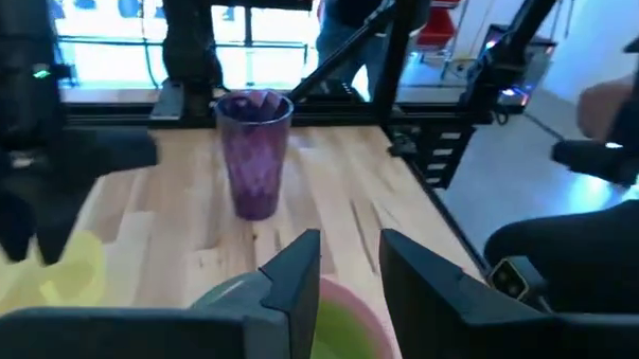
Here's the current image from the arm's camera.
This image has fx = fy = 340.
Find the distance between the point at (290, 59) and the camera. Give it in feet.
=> 10
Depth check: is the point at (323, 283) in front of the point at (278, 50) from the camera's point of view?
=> yes
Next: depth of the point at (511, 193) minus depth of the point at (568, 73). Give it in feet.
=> -3
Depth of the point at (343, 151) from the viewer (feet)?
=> 2
